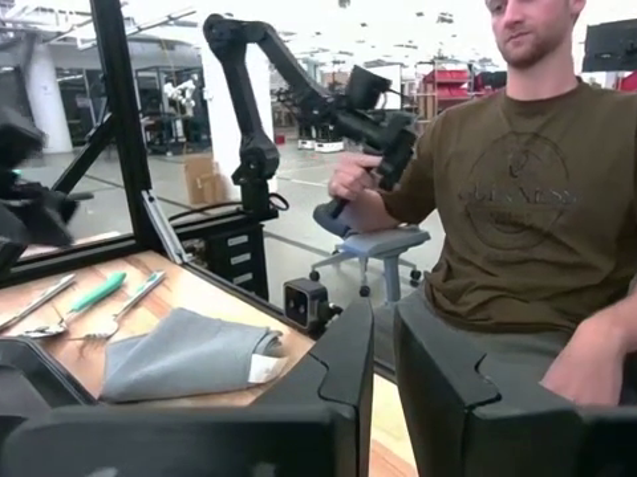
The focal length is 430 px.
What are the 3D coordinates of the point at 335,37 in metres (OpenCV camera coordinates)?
(0.160, -1.894, 4.047)

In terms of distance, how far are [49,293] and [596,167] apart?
76.3 centimetres

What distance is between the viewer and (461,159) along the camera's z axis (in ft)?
2.19

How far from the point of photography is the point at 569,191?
22.03 inches

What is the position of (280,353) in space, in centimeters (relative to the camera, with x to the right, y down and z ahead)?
(-4.0, 12.2, 45.9)

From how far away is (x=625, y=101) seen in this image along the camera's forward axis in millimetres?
538

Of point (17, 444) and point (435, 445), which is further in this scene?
point (435, 445)

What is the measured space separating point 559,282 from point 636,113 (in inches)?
9.56

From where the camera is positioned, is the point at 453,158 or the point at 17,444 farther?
the point at 453,158

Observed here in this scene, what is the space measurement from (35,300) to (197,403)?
35.4cm

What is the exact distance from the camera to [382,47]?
13.331 feet

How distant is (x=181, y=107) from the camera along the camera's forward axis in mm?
4387

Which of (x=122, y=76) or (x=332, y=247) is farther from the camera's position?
(x=332, y=247)

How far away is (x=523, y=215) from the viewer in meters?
0.60

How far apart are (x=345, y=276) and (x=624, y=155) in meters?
1.87

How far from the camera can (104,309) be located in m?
0.58

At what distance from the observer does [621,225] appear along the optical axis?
54.7 cm
